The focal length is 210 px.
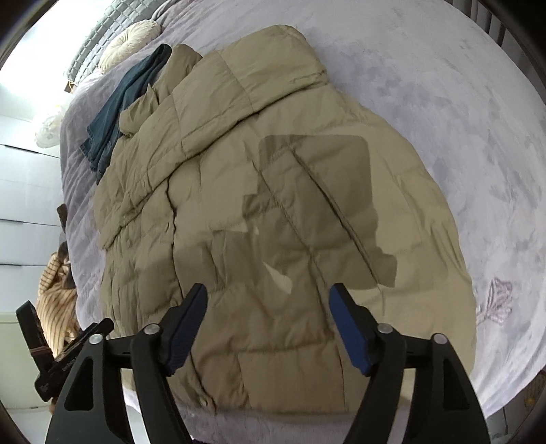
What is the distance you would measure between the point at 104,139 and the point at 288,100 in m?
0.59

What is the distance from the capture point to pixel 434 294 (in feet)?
0.35

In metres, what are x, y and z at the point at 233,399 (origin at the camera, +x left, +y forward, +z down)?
(0.036, 0.165, 0.172)

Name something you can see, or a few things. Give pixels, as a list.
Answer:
- round cream cushion (131, 41)

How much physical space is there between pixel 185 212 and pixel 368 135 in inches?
8.18

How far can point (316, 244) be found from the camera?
159mm

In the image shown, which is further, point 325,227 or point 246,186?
point 246,186

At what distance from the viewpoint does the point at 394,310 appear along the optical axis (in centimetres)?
12.1

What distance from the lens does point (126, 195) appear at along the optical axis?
0.30 m

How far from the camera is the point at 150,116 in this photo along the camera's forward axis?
27.4 cm

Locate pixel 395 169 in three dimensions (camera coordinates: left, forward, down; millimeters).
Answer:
(-96, 132, -48)

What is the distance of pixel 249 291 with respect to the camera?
7.22 inches

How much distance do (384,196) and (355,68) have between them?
18.0 cm

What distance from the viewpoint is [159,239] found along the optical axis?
248mm

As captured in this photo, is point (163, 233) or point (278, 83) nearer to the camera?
point (278, 83)

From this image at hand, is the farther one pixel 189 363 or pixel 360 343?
pixel 189 363

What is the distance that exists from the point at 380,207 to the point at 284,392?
0.17 meters

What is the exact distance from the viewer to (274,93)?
18.2 cm
